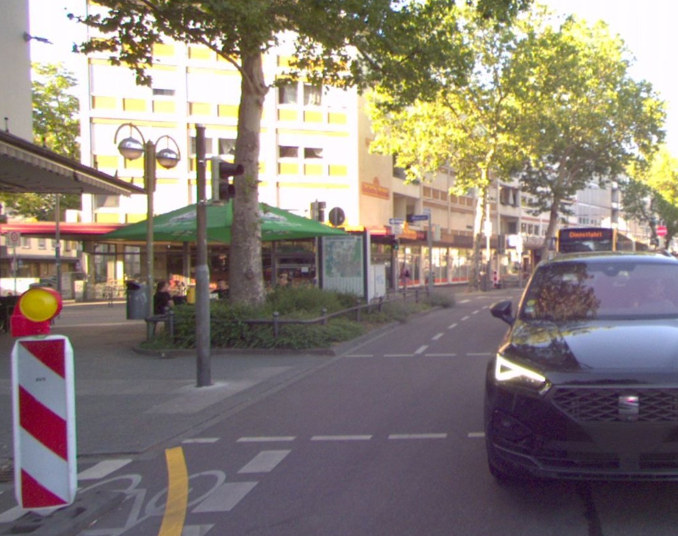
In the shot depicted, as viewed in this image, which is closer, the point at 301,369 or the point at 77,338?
the point at 301,369

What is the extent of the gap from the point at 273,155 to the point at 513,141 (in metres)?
12.6

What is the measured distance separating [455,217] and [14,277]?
90.3 ft

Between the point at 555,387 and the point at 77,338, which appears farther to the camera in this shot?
the point at 77,338

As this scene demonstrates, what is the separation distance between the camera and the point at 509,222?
5705 centimetres

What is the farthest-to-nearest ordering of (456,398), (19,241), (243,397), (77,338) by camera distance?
(19,241) > (77,338) > (243,397) > (456,398)

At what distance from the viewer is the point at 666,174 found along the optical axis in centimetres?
6515

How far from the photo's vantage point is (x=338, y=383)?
8.81 m

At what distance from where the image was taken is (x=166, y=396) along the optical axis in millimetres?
8852

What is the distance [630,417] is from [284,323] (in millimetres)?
9209

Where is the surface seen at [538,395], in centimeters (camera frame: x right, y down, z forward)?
(116, 75, 329)

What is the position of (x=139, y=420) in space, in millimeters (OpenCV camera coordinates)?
(-2027, 1698, 7640)

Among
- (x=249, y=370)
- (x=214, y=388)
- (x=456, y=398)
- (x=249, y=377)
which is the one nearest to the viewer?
(x=456, y=398)

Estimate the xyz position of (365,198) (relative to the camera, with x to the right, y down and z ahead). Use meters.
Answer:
(1.81, -3.86, 34.14)

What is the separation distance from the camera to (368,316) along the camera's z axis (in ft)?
51.3

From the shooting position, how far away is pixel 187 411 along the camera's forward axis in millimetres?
7869

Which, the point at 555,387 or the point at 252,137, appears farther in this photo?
the point at 252,137

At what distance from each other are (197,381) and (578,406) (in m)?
6.12

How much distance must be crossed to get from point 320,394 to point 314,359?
244 centimetres

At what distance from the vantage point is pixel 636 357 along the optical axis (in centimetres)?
352

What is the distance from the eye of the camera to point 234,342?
11253 millimetres

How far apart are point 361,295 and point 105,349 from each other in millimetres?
6097

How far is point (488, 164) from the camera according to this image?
29.6 metres
